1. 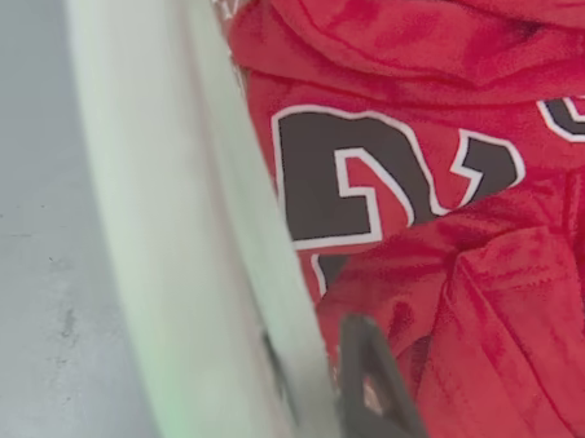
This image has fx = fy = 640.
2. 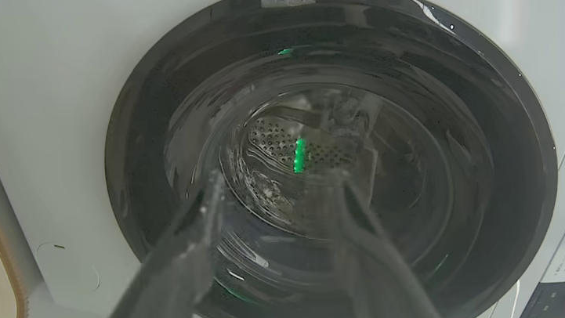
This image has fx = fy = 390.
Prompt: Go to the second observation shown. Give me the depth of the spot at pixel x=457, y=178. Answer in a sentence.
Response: It's about 17.0 inches away.

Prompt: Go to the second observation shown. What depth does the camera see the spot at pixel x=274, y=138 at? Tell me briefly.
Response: Roughly 19.5 inches.

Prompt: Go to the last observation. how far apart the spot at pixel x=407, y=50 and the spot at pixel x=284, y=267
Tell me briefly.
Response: Approximately 13.7 inches.

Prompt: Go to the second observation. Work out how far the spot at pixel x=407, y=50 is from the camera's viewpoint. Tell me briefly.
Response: Depth: 14.0 inches.

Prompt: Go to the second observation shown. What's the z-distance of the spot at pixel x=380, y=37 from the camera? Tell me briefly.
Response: 13.8 inches from the camera.

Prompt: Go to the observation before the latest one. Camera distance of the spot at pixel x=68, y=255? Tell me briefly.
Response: Approximately 9.9 inches.

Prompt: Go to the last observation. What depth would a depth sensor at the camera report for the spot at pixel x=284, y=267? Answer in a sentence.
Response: Its depth is about 22.2 inches.

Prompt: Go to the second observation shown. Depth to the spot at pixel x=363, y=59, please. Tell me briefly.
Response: Depth: 14.7 inches.

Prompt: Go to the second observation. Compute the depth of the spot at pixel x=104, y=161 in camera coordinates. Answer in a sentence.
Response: I'd estimate 18.6 inches.

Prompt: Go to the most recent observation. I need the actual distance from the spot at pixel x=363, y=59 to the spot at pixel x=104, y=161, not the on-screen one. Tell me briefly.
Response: Somewhere around 12.9 inches.

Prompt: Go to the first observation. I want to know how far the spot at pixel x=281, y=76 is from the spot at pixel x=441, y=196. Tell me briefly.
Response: Roughly 2.7 inches.

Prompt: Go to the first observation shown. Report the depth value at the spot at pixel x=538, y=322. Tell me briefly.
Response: 8.3 inches.

